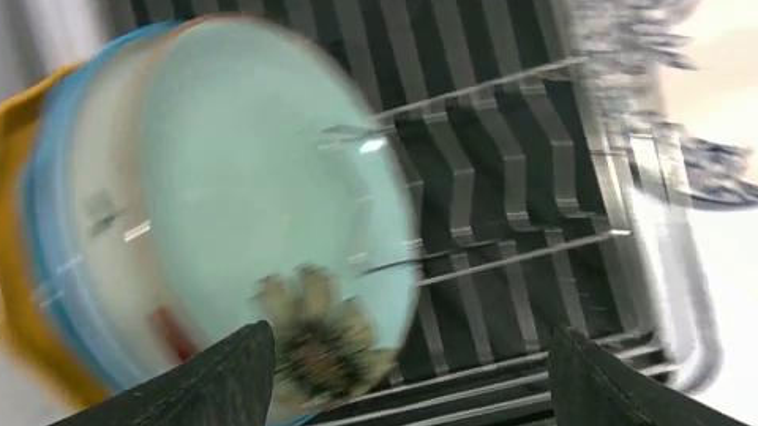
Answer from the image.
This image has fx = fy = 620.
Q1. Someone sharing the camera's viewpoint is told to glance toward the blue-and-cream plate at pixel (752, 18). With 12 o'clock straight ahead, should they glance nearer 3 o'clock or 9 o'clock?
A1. 3 o'clock

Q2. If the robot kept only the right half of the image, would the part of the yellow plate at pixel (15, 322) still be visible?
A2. no

